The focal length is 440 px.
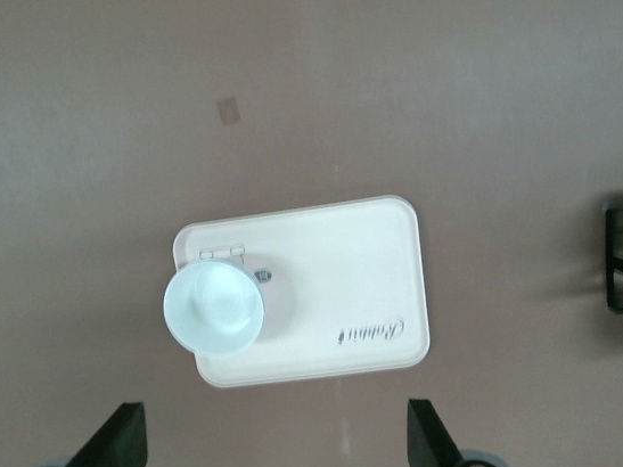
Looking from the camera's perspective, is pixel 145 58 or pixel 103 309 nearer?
pixel 145 58

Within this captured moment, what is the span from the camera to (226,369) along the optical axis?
58.7 centimetres

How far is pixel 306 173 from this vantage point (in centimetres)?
53.9

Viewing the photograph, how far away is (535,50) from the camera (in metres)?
0.503

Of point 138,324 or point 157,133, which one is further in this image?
point 138,324

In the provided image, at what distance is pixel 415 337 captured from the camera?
56.7cm

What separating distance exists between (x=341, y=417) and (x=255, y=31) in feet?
1.647

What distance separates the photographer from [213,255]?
0.562 meters

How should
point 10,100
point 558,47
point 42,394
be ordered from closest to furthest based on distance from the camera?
point 558,47 → point 10,100 → point 42,394

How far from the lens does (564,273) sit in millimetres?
546

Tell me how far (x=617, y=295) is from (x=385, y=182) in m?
0.319

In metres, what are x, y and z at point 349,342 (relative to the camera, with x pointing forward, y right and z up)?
(0.572, 0.049, -0.142)

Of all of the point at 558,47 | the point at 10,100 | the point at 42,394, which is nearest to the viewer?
the point at 558,47

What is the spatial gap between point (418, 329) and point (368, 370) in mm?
85

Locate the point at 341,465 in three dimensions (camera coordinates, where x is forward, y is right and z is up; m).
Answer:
(0.606, 0.041, -0.323)

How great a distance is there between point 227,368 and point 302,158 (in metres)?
0.294

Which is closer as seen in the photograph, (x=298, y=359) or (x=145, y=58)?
(x=145, y=58)

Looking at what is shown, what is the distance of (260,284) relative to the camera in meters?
0.565

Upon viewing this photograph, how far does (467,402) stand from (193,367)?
0.371m

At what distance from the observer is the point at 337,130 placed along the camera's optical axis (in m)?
0.529

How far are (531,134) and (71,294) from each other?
0.615 meters

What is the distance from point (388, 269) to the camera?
553mm

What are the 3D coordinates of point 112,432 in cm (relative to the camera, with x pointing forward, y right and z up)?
(12.6, -5.8, -5.8)
